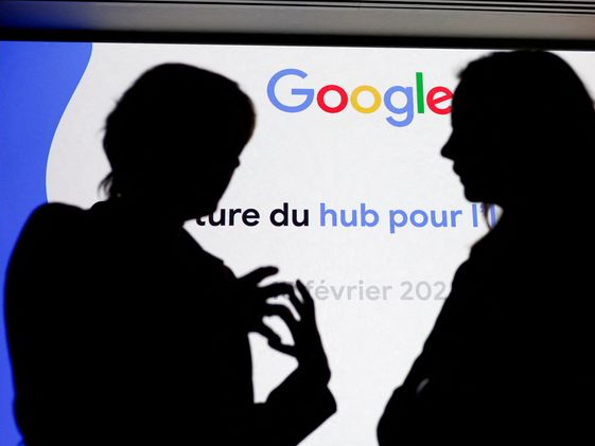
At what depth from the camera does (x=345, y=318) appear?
233 cm

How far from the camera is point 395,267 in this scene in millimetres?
2371

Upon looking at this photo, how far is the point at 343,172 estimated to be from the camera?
2.48m

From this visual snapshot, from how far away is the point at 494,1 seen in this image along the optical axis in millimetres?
2549

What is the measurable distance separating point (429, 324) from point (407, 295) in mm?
133

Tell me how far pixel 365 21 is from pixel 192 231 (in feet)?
3.84

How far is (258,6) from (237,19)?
0.43ft

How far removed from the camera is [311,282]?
7.78 ft

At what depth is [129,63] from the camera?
264 centimetres

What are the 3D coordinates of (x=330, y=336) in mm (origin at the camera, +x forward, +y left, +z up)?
(2317, -122, -415)

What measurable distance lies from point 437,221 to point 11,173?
1668mm

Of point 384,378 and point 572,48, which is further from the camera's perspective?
point 572,48

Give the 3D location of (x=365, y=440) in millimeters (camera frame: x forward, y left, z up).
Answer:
(2229, -240, -766)

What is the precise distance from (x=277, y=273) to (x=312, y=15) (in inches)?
44.2

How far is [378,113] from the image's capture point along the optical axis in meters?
2.54

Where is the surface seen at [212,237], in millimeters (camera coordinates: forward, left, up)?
(2430, 320, -56)

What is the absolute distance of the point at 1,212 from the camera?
251 cm

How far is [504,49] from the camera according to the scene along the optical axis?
264cm

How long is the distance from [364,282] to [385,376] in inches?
13.8

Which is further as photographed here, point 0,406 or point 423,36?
point 423,36
